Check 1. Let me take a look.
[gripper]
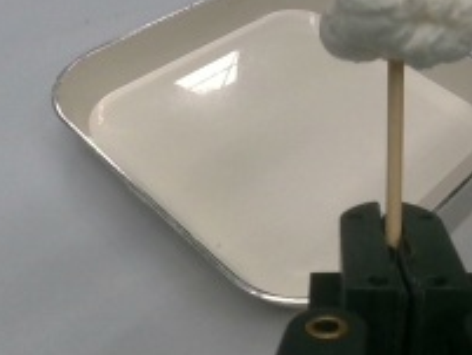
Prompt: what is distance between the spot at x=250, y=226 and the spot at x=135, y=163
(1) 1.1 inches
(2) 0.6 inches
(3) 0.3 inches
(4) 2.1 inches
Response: 4

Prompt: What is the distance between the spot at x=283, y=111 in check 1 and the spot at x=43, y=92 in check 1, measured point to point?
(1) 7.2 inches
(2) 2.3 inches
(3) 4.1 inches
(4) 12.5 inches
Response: 3

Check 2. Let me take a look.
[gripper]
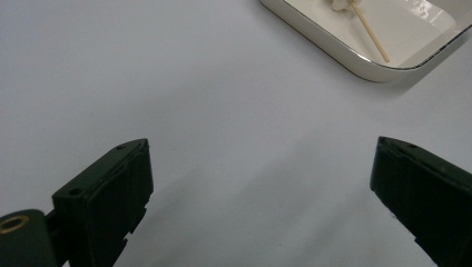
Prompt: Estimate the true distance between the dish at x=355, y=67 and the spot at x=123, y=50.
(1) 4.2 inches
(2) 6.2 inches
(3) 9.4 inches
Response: 2

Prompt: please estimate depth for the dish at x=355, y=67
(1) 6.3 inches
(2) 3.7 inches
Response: 1

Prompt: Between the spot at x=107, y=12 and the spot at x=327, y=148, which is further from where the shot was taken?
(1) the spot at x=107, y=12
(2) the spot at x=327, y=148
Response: 1

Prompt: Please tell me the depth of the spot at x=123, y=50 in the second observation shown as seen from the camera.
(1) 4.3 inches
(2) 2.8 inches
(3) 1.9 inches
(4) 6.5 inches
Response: 4

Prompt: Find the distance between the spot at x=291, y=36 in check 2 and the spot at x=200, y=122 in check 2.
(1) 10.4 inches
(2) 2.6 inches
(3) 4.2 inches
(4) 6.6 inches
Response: 3

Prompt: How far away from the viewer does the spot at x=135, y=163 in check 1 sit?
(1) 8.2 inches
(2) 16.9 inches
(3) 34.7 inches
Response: 1

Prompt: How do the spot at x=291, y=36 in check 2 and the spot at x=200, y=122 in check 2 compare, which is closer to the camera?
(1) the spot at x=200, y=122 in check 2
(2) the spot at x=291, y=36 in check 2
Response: 1

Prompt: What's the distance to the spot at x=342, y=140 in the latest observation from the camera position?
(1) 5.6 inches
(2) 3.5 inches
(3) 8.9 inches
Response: 1

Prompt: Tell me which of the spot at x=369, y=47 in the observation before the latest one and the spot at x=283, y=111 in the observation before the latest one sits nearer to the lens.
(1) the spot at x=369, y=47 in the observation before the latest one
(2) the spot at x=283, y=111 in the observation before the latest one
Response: 1

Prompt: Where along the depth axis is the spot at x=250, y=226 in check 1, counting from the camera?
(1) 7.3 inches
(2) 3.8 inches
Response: 1

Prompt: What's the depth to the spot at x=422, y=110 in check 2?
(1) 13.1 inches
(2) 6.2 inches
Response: 2

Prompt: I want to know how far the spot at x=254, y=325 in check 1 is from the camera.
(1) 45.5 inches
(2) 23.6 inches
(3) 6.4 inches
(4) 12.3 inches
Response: 3

